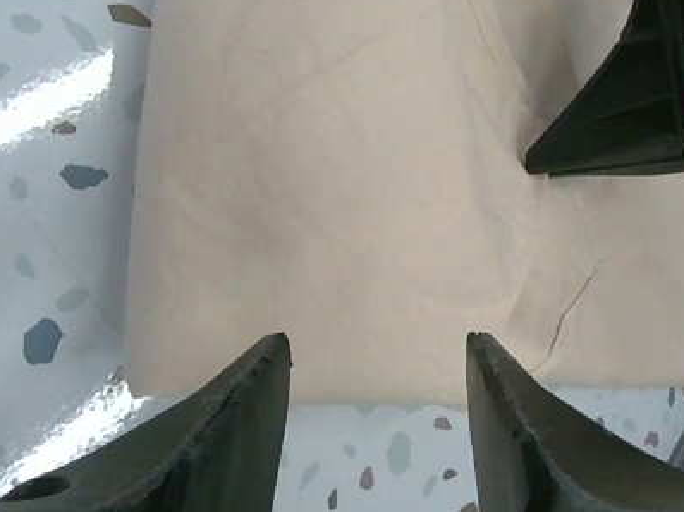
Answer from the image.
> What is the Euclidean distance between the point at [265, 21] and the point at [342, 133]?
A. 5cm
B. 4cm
A
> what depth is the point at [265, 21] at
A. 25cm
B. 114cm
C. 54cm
A
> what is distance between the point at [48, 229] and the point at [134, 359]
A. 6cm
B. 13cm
A
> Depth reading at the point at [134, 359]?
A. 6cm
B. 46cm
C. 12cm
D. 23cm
D
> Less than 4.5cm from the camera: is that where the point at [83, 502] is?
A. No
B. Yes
A
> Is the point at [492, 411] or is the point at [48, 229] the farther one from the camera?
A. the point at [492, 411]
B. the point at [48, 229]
B
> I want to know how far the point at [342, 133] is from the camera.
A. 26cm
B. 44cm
A
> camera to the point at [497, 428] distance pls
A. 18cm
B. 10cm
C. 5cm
B
